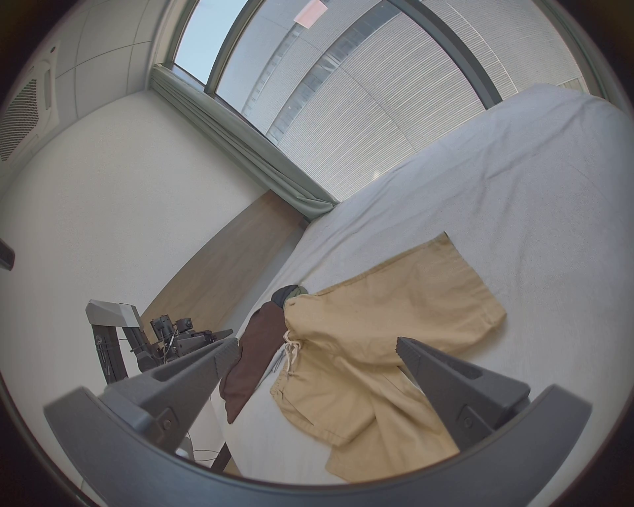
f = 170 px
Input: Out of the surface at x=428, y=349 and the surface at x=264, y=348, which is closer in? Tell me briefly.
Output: The surface at x=428, y=349, by the look of it.
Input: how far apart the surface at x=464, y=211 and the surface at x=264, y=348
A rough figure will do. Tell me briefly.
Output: Somewhere around 26 inches.
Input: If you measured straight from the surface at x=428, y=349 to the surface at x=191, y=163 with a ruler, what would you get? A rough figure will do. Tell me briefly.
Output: Just about 63 inches.
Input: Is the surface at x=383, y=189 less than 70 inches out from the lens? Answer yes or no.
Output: yes
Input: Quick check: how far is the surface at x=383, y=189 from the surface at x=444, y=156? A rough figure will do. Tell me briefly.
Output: 13 inches
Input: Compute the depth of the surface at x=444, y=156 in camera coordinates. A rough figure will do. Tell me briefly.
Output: Roughly 21 inches from the viewpoint.
